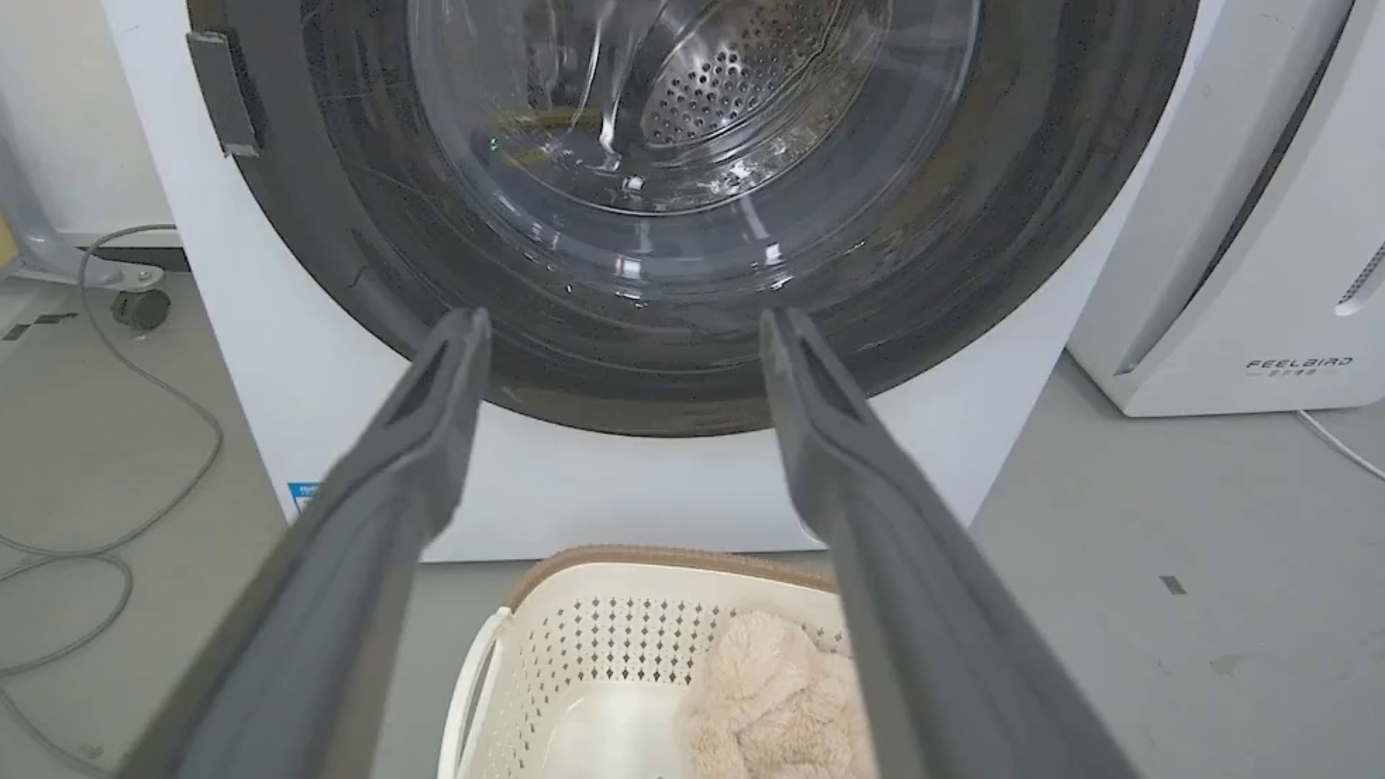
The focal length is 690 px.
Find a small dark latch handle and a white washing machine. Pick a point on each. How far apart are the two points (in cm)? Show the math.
Small dark latch handle: pixel (226, 89), depth ≈ 33.5 cm
White washing machine: pixel (588, 489), depth ≈ 57.1 cm
Gap across the image ≈ 31.1 cm
Depth gap = 57.1 − 33.5 = 23.6 cm
Total distance = √(gap across the image² + depth gap²) = √(31.1² + 23.6²) = 39.0 cm
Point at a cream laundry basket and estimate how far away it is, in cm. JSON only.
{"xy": [588, 631], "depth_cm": 52.4}
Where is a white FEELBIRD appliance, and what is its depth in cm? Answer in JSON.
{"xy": [1337, 151], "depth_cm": 59.9}
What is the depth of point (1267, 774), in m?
0.512
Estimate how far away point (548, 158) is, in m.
0.444
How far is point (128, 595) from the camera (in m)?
0.618
